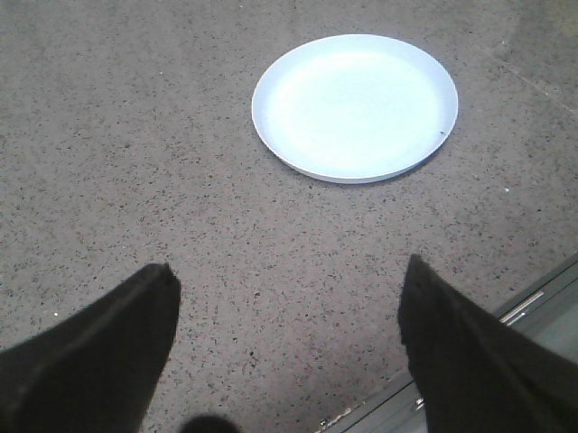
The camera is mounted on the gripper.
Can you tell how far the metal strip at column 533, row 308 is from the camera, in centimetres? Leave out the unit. 30.0
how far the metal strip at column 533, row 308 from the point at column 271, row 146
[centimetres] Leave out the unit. 22.9
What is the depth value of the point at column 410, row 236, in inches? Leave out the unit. 13.3
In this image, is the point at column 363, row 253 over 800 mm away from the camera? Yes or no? no
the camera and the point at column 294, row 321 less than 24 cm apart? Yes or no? no
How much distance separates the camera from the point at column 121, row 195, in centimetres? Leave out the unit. 38.7
